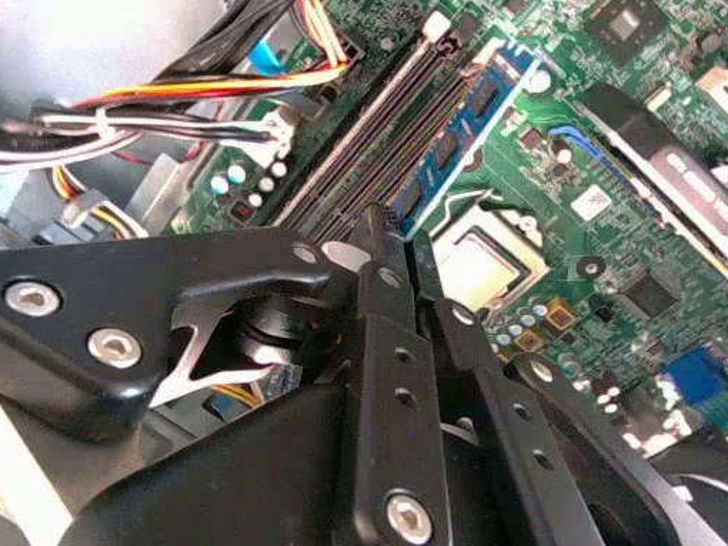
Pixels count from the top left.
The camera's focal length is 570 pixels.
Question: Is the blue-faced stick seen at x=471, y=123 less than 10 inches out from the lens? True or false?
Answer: true

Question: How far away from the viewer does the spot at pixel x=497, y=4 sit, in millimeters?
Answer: 204

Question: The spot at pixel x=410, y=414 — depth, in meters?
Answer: 0.083

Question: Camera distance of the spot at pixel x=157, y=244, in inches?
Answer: 3.8

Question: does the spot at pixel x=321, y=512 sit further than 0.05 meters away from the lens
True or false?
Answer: true

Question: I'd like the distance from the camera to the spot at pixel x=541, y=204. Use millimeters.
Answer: 241

